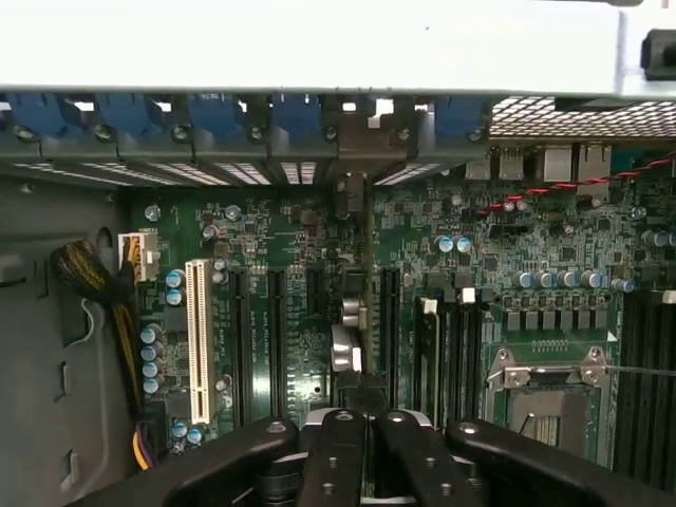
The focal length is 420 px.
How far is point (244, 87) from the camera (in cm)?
7.4
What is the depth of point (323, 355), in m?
0.232
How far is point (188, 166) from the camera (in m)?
0.134
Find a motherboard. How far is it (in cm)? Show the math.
Location: (487, 316)
Edges: (142, 321), (663, 332)
Size in pixels = √((663 − 142)² + (332 − 321)²) = 521 px
Real size ≈ 29.8 cm
Depth = focal length × real size ÷ size in pixels = 420 × 29.8 ÷ 521 = 24.0 cm
